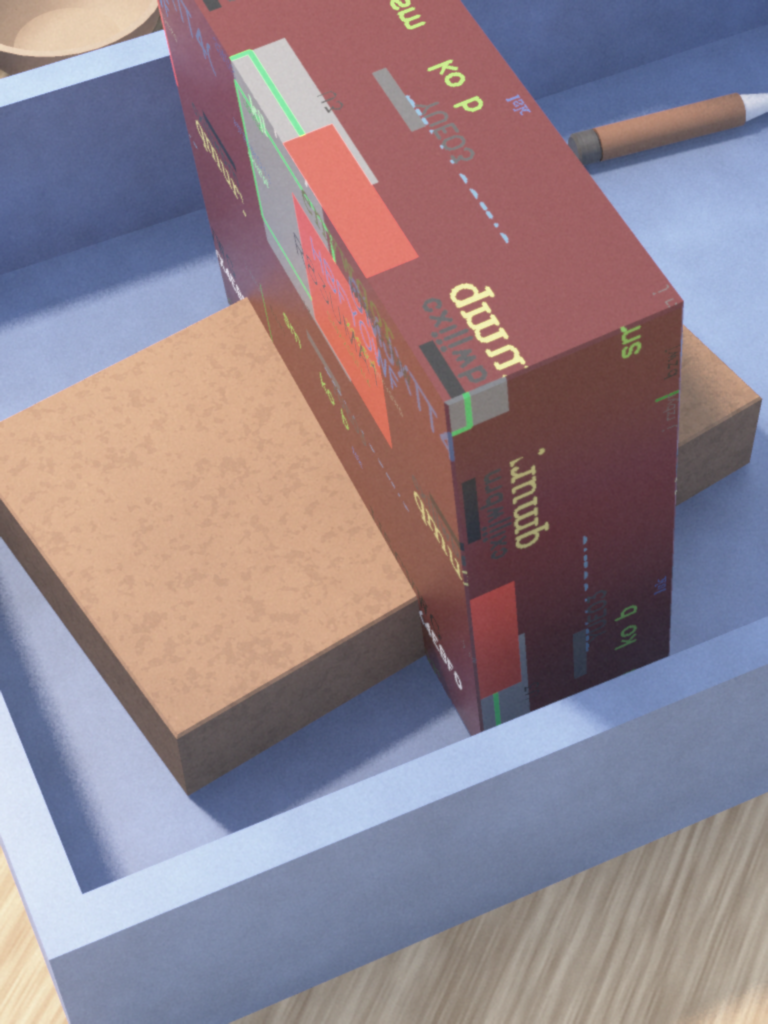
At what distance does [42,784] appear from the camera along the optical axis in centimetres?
59.0

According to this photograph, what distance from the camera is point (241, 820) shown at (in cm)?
58.2

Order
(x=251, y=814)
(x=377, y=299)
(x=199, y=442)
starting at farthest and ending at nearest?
(x=199, y=442) → (x=251, y=814) → (x=377, y=299)

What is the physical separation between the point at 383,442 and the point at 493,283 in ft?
0.260

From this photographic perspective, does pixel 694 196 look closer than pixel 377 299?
No

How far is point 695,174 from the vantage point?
0.737m

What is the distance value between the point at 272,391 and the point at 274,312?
0.027m

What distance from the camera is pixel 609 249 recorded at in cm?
47.7

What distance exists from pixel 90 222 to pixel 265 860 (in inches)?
11.62

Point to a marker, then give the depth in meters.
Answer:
(666, 127), 0.737 meters

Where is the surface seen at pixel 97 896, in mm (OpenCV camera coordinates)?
(-68, 92, 489)

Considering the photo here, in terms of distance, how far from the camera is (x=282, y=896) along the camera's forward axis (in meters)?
0.507

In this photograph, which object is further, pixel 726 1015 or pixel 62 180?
pixel 62 180

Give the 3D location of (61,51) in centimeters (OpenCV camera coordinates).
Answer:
(-11.6, -16.6, 74.0)

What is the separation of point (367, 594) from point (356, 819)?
102 millimetres

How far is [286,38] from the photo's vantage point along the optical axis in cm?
52.9

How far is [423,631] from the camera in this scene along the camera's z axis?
601 millimetres

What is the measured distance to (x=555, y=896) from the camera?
0.570 m
